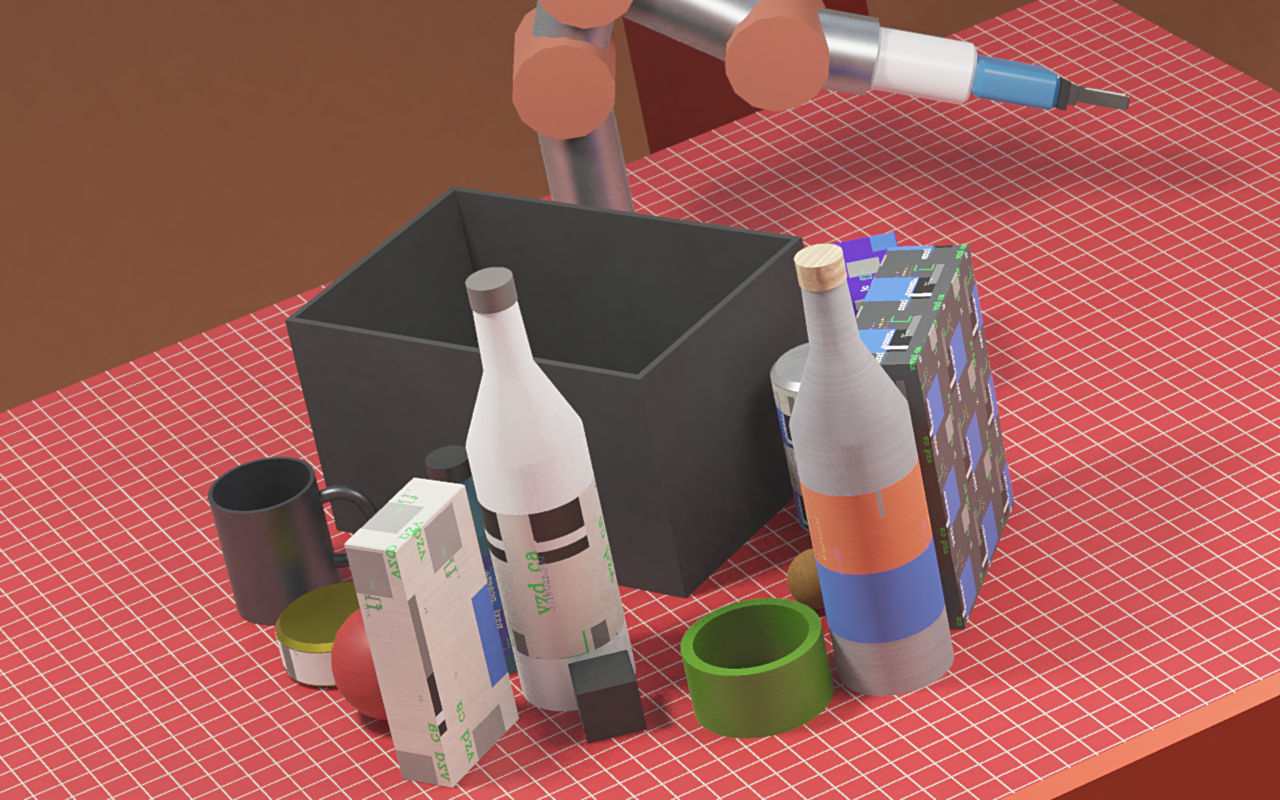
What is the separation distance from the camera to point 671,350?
3373 millimetres

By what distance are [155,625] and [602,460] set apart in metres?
0.351

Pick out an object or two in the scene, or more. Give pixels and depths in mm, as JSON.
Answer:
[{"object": "bottle", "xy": [864, 499], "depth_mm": 3204}, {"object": "cube", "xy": [607, 696], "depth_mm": 3275}]

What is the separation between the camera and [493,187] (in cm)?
572.4

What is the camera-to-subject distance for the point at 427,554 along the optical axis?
10.564ft

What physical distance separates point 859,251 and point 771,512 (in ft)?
0.717

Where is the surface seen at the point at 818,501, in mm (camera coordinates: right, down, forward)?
(112, 64, 3218)

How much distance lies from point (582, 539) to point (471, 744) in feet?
0.493

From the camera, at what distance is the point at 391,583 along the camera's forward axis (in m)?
3.206

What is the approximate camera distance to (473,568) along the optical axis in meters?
3.266

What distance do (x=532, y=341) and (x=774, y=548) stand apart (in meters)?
0.307

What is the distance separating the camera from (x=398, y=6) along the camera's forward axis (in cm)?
621.1

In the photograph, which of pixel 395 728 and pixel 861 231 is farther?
pixel 861 231

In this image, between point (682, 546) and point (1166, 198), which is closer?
point (682, 546)

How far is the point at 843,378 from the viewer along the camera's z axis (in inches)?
125.26

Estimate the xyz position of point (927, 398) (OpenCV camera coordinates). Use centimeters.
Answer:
(18.3, -0.1, 325.3)

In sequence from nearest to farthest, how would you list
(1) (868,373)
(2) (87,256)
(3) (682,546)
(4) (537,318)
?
1. (1) (868,373)
2. (3) (682,546)
3. (4) (537,318)
4. (2) (87,256)

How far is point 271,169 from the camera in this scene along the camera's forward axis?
19.269 ft
